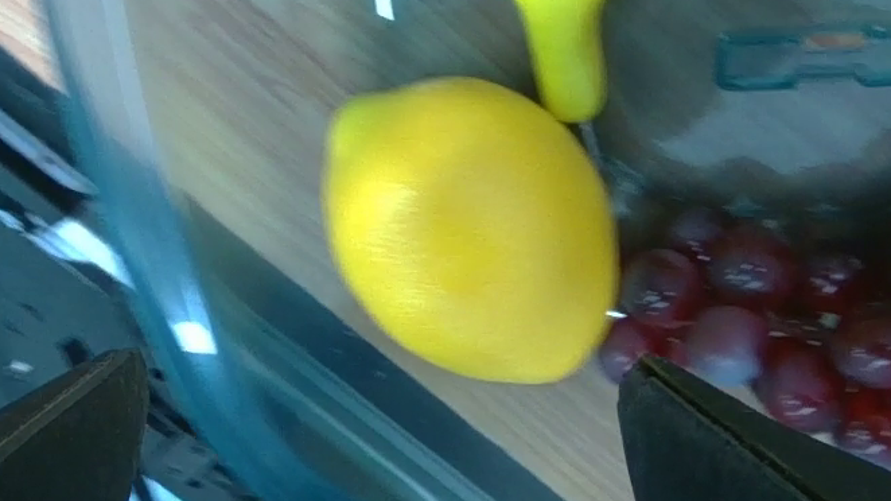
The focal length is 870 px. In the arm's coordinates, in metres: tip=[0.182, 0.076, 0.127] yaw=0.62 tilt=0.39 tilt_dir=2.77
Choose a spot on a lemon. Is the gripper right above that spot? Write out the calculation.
Lemon: pixel (470, 230)
Where the gripper would land: (434, 208)
Offset right in the image ~ 0.008 m
Offset up in the image ~ -0.004 m
Image right, in the arm's axes = (cos(yaw), sin(yaw)) = (cos(0.62), sin(0.62)) = (0.814, 0.581)
Image up, in the arm's axes = (-sin(yaw), cos(yaw)) = (-0.581, 0.814)
Move = offset right * image right + offset up * image up = 0.008 * (0.814, 0.581) + (-0.004) * (-0.581, 0.814) = (0.009, 0.001) m
New position = tip + move = (0.182, 0.076) + (0.009, 0.001) = (0.191, 0.077) m
Distance to move = sqrt(0.009**2 + 0.001**2) = 0.009 m
Lined up (within 0.02 m)? 0.009 < 0.02, so yes
